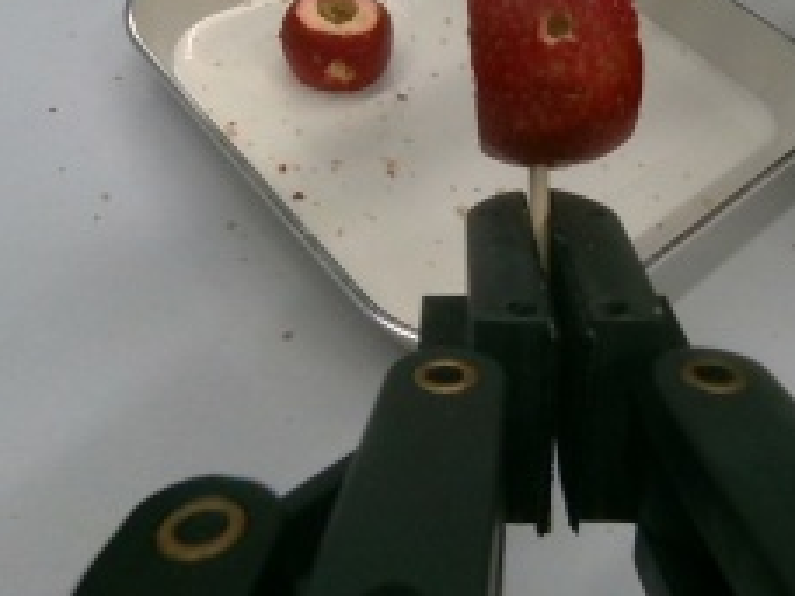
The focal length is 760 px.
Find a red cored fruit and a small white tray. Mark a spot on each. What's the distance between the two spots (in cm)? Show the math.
Red cored fruit: at (336, 22), depth ≈ 20.1 cm
Small white tray: at (367, 169), depth ≈ 18.7 cm
Difference across the image ≈ 4.1 cm
Depth difference = 20.1 - 18.7 = 1.4 cm
Total distance = √(difference across the image² + depth difference²) = √(4.1² + 1.4²) = 4.3 cm
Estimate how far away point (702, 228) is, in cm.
16.5
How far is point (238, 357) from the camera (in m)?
0.154
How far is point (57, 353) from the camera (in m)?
0.150
